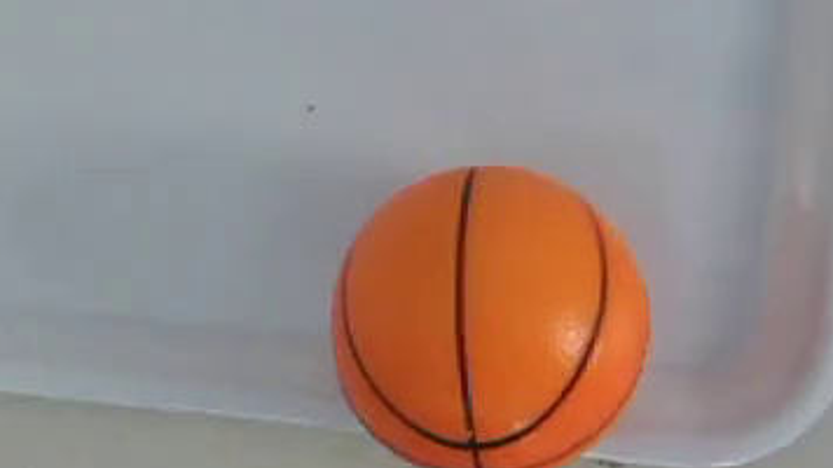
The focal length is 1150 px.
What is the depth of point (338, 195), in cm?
25.7
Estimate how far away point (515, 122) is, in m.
0.248
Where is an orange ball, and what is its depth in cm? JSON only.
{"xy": [492, 307], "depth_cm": 19.3}
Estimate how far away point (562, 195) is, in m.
0.205
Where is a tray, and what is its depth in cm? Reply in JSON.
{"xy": [80, 78], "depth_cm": 26.5}
